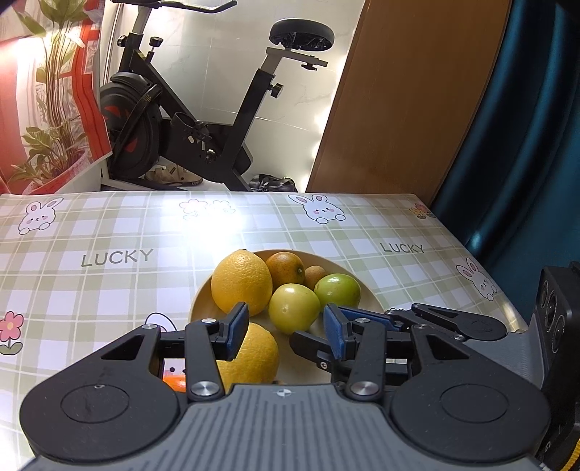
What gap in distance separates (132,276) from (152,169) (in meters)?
1.028

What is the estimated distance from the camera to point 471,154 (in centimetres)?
47.3

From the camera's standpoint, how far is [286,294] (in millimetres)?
231

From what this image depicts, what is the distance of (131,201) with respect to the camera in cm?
34.7

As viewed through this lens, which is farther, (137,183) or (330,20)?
(137,183)

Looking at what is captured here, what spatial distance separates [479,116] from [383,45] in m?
0.259

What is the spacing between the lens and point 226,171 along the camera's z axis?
997mm

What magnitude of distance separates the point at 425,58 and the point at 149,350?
2.016ft

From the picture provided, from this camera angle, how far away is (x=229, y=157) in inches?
37.77

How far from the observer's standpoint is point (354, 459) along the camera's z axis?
3.8cm

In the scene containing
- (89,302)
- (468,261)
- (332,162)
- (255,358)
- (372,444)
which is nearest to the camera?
(372,444)

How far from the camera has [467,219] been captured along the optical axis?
1.709 ft

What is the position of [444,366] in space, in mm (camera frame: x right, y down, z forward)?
(45, 35, 62)

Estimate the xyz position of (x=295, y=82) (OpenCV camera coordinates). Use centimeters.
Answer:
(4.3, -67.9, 98.2)

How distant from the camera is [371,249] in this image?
0.380 meters

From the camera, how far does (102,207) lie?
32.3cm

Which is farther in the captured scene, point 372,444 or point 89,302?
point 89,302

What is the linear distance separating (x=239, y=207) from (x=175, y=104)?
734 millimetres

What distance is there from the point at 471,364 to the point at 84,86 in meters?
1.203

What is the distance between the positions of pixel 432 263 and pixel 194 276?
351 mm

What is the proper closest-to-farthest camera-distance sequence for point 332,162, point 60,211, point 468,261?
point 60,211 → point 468,261 → point 332,162

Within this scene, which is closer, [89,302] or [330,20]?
[89,302]

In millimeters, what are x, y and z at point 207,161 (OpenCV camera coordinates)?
(-291, -314, 951)
